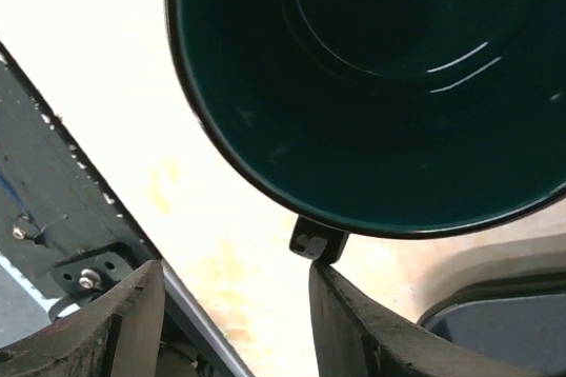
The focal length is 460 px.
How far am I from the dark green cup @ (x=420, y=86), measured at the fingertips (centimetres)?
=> About 9.2 cm
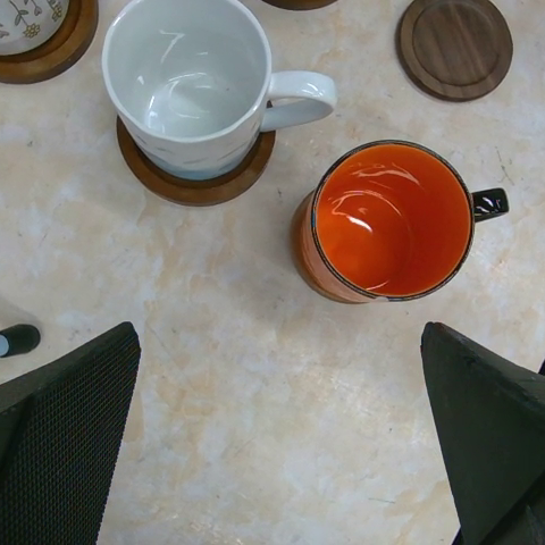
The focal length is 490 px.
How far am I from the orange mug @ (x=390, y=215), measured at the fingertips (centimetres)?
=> About 21.9 cm
